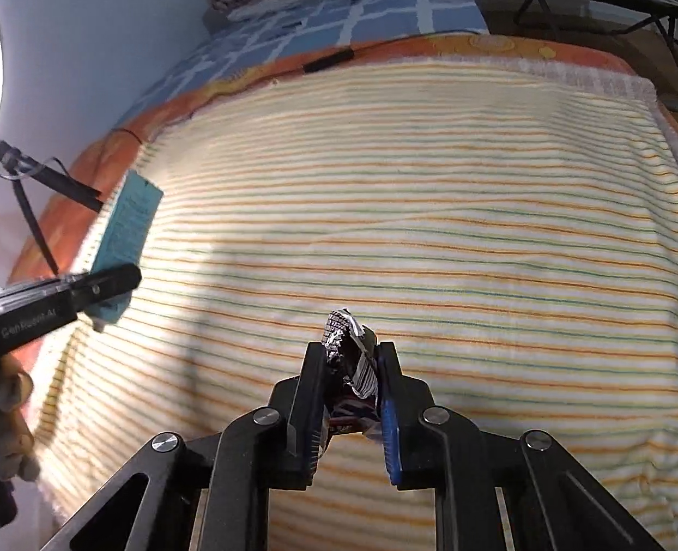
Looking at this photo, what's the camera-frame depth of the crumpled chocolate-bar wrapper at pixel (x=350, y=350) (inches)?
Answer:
4.4 in
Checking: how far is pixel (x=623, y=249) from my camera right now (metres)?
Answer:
0.143 m
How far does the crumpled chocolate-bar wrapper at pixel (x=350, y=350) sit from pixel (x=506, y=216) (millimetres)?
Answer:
130 mm
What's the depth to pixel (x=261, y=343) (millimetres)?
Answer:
185 mm
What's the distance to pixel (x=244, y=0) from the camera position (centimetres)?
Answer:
87.9 cm
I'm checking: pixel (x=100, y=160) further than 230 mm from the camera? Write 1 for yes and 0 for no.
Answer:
1
